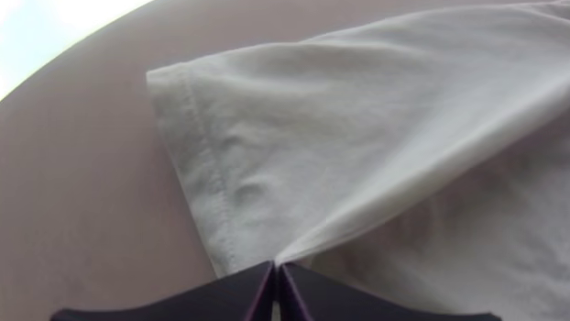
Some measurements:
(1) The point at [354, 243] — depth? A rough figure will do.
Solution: approximately 0.15 metres
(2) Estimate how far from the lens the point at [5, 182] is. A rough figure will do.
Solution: approximately 0.17 metres
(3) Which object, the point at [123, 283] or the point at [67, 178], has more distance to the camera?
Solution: the point at [67, 178]
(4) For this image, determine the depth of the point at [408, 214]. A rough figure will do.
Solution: approximately 0.15 metres
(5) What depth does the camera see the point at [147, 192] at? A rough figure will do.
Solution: approximately 0.16 metres
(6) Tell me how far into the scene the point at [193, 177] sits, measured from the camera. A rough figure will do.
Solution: approximately 0.16 metres
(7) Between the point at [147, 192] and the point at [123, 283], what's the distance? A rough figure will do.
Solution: approximately 0.05 metres
